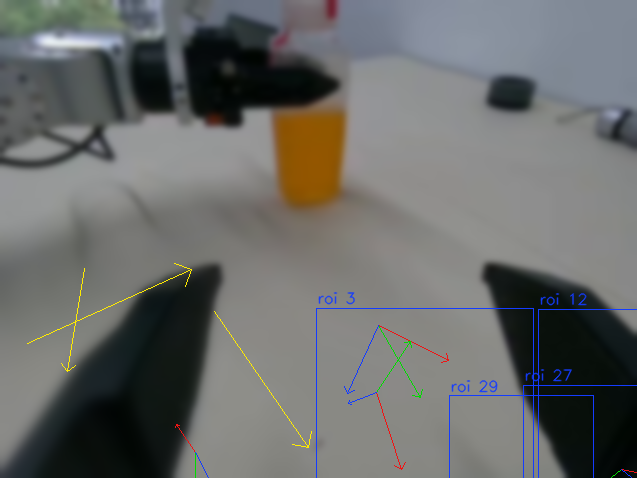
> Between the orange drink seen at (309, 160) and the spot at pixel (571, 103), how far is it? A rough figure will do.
roughly 52 centimeters
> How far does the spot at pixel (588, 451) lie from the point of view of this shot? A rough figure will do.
Around 7 centimeters.
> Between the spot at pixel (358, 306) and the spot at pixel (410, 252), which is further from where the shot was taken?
The spot at pixel (410, 252) lies farther out.
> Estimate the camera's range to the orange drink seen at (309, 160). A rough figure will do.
It's about 34 centimeters away.
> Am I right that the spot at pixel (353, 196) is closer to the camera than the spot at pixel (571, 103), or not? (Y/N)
Y
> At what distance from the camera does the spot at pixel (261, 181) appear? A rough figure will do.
Estimated at 40 centimeters.
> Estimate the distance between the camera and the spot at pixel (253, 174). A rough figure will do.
Looks like 41 centimeters.
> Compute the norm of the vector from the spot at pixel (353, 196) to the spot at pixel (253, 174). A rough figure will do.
11 centimeters or so.
